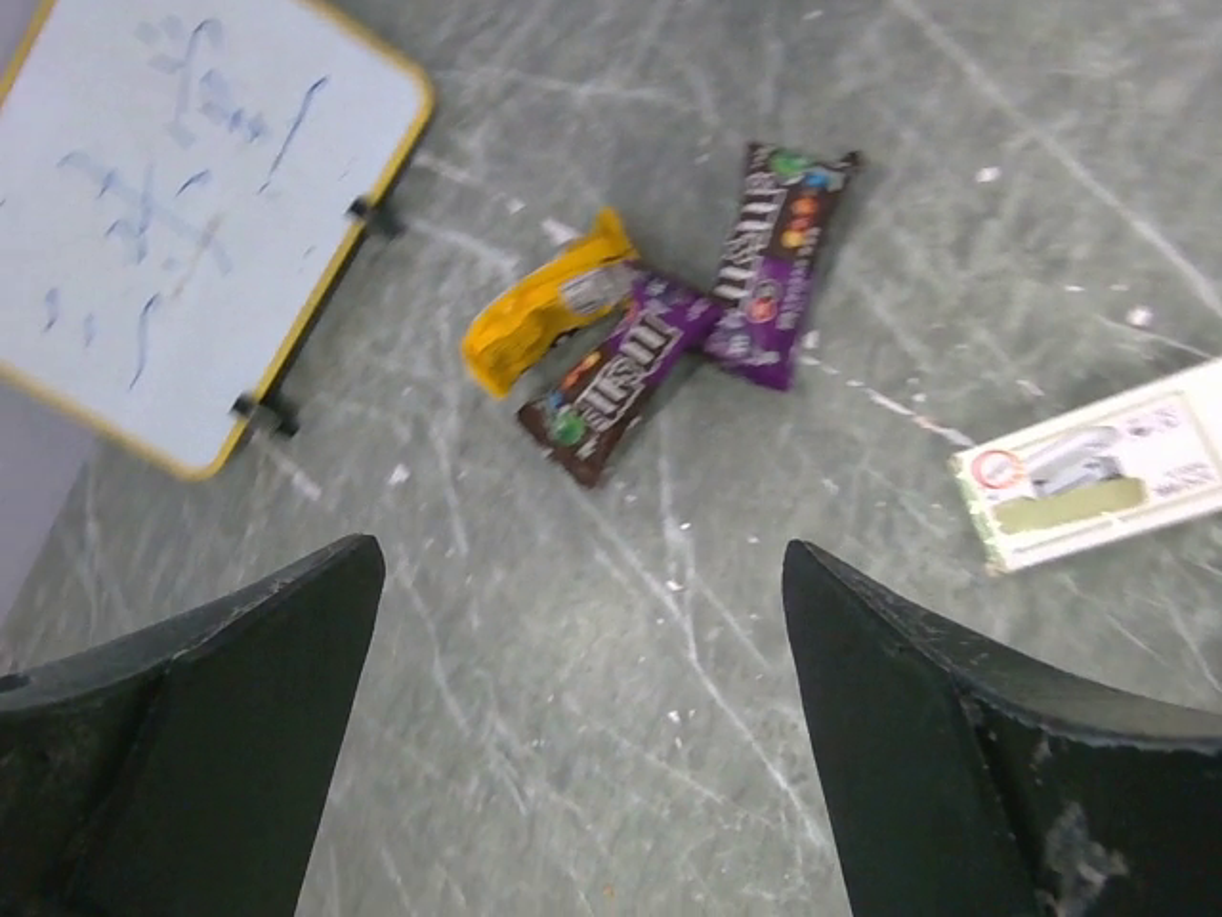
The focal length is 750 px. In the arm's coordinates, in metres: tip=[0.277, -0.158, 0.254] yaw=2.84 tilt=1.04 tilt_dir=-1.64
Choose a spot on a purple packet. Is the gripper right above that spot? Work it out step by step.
Purple packet: at (791, 191)
Going straight down, the gripper lands at: (800, 560)
Error right in the image: about 0.006 m
Error up in the image: about 0.178 m
Image right, in the arm's axes = (cos(yaw), sin(yaw)) = (cos(2.84), sin(2.84)) = (-0.955, 0.297)
Image up, in the arm's axes = (-sin(yaw), cos(yaw)) = (-0.297, -0.955)
Move = error right * image right + error up * image up = 0.006 * (-0.955, 0.297) + 0.178 * (-0.297, -0.955) = (-0.059, -0.168) m
New position = tip + move = (0.277, -0.158) + (-0.059, -0.168) = (0.218, -0.326) m
Distance to move = sqrt((-0.059)^2 + (-0.168)^2) = 0.178 m
Lined up (within 0.02 m)? 0.178 >= 0.02, so no
